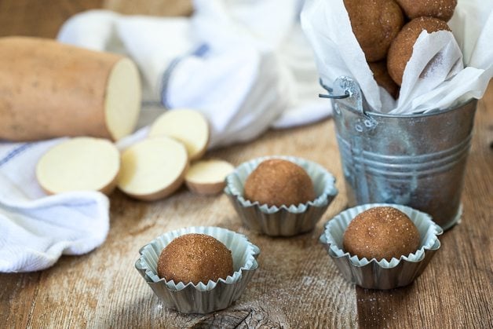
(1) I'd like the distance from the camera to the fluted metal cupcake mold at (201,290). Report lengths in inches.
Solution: 22.1 inches
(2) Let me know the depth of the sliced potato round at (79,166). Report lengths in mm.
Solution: 708 millimeters
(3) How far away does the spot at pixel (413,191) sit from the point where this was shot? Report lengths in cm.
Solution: 63.0 centimeters
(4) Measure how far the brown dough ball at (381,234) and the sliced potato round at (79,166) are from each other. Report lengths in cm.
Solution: 23.1 centimeters
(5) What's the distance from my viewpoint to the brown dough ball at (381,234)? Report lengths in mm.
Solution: 583 millimeters
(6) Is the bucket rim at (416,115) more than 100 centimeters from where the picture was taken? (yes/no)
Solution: no
